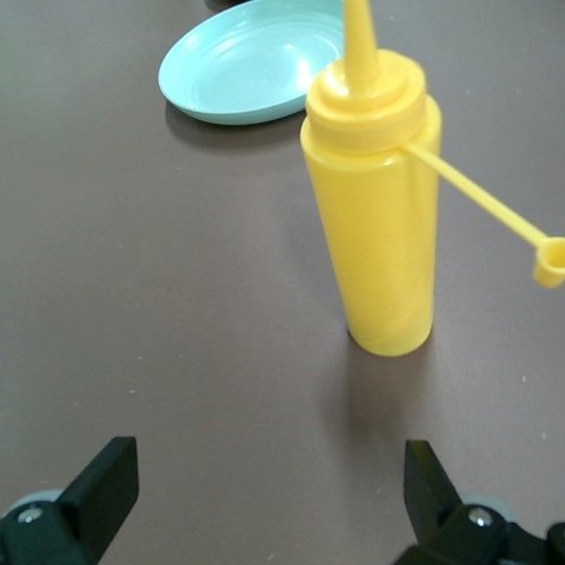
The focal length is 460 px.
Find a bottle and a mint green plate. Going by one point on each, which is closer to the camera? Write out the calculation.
Bottle: at (369, 106), depth ≈ 13.2 cm
Mint green plate: at (244, 70), depth ≈ 43.5 cm
Depths: 13.2 < 43.5
Answer: bottle
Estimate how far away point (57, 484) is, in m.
0.24
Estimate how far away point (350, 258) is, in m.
0.18
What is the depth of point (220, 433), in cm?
24.2
